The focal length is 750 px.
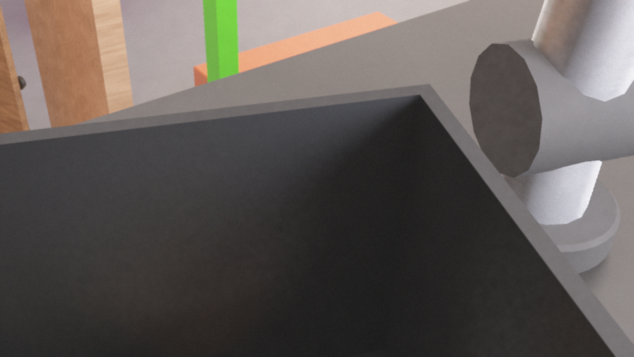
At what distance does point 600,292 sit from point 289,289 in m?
0.279

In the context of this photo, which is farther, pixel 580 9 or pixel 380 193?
pixel 580 9

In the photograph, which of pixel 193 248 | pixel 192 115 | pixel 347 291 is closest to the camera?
pixel 192 115

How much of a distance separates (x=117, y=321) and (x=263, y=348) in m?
0.105

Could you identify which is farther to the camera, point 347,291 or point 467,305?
point 347,291

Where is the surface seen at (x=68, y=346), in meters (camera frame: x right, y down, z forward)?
(-0.153, 0.104, 0.461)

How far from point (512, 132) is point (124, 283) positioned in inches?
12.17

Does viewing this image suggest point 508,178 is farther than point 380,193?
Yes

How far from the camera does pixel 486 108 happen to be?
603 mm

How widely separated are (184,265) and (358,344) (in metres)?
0.158

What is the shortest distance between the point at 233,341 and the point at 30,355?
0.414 ft

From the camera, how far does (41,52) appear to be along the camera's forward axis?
1.910 m

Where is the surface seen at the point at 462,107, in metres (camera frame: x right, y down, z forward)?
(0.162, -0.079, 0.832)

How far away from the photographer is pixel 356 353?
54.5 centimetres

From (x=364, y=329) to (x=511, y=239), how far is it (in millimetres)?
214

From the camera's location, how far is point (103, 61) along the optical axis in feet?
5.072

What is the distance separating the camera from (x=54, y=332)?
451 millimetres

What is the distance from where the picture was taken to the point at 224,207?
43.0cm

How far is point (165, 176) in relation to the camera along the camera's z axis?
0.406m

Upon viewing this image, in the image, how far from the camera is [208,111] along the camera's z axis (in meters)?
0.398

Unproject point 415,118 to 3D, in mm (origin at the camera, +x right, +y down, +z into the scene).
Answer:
(56, -34, 429)

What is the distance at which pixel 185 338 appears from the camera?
1.593 feet

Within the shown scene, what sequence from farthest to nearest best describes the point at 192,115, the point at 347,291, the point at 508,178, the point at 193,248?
the point at 508,178 > the point at 347,291 > the point at 193,248 > the point at 192,115
